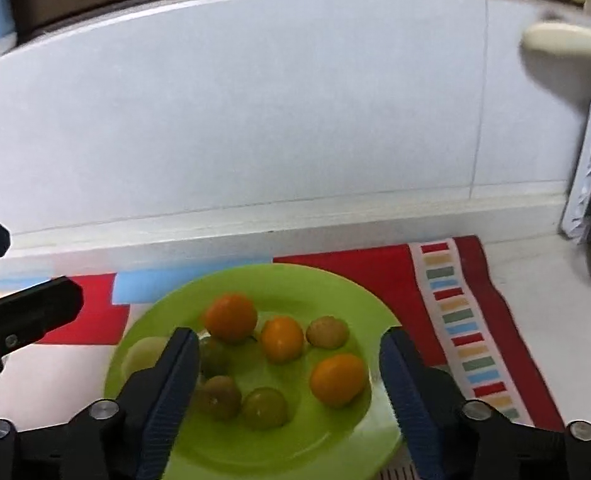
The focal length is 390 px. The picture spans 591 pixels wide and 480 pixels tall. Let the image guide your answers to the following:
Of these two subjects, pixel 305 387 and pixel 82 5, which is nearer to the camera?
pixel 305 387

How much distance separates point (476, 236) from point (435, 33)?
0.191 metres

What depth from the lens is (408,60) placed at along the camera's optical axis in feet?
0.927

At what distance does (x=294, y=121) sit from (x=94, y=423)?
0.920ft

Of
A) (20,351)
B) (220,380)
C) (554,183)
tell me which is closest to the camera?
(220,380)

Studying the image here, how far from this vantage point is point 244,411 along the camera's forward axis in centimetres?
22.7

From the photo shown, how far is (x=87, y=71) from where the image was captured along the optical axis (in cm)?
26.5

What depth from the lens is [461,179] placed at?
0.350 meters

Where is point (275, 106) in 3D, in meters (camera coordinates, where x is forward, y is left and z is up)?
(0.301, 0.016, 0.108)

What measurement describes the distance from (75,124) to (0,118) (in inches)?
3.43

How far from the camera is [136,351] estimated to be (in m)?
0.235

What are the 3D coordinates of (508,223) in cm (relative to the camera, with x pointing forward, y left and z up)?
(36.3, -22.3, 1.6)

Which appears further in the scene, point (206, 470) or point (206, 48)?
point (206, 48)

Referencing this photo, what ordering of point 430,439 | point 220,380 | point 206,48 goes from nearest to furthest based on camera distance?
point 430,439 → point 220,380 → point 206,48

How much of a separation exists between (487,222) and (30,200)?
46.8cm

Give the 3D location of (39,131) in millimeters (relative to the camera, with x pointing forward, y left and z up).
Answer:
(289, 235, 98)

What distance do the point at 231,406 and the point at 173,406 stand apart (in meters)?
0.155

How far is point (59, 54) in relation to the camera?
253 mm

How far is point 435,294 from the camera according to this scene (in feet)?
1.046

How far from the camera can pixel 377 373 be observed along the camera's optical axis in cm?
24.9

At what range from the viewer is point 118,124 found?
29.6 centimetres

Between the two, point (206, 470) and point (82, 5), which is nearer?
point (206, 470)

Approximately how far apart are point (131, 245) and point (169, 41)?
192 mm
